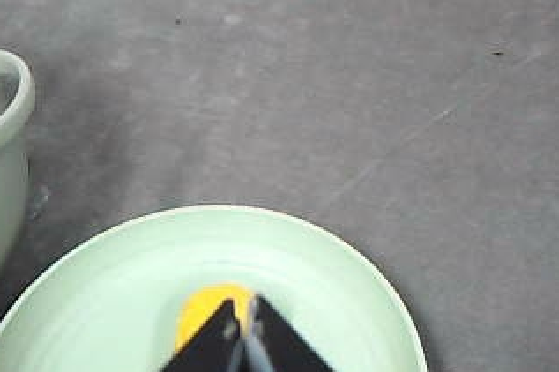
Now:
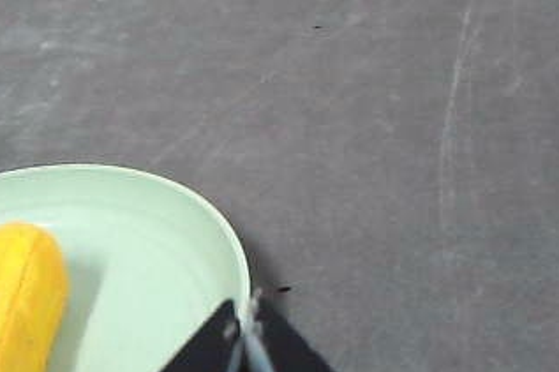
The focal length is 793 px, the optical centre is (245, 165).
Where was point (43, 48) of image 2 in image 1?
[227, 22]
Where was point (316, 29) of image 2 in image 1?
[497, 57]
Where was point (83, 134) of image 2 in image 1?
[269, 147]
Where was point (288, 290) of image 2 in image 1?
out of view
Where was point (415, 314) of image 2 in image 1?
out of view
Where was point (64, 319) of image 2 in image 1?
hidden
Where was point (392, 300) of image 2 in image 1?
out of view
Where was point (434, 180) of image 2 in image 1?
out of view
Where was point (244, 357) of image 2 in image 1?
on the gripper
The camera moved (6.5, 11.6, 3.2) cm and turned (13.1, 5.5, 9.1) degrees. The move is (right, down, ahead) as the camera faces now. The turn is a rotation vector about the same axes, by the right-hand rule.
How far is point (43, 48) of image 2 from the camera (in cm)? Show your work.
Match in image 1: (227, 22)
Lens distortion: small
Without the rotation = (227, 22) rotated by (-13.1, -5.5, -9.1) degrees = (143, 215)
Shift in y = 215 - 48 = 167 px
Pixels from centre = 215 - 165 = 50 px
Depth = (focal length * move down - pixels from centre * move ahead) / shift = (793 * 11.6 - 50 * 3.2) / 167 = (9198.8 - 160) / 167 = 9038.8 / 167 = 54.1 cm
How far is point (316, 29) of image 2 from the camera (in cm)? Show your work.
Match in image 1: (497, 57)
Lens distortion: small
Without the rotation = (497, 57) rotated by (-13.1, -5.5, -9.1) degrees = (408, 208)
Shift in y = 208 - 29 = 179 px
Pixels from centre = 208 - 165 = 43 px
Depth = (focal length * move down - pixels from centre * move ahead) / shift = (793 * 11.6 - 43 * 3.2) / 179 = (9198.8 - 137.6) / 179 = 9061.2 / 179 = 50.6 cm
